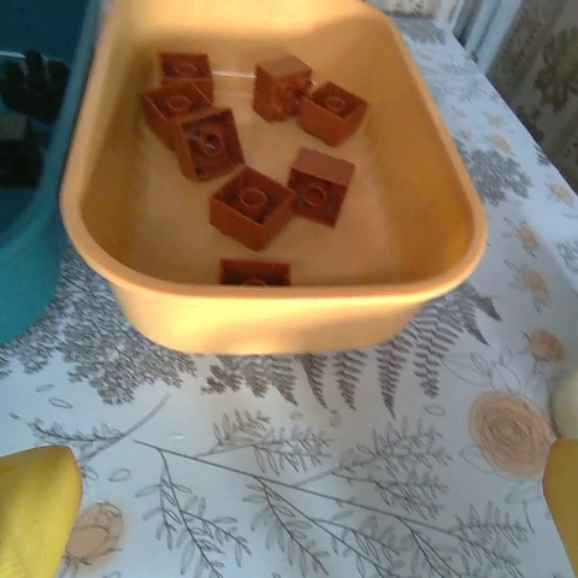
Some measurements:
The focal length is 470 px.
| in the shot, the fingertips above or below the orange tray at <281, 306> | below |
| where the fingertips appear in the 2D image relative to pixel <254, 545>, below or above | above |
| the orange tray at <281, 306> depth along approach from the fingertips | 7.1 centimeters |
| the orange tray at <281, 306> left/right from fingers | 0.9 centimeters left |
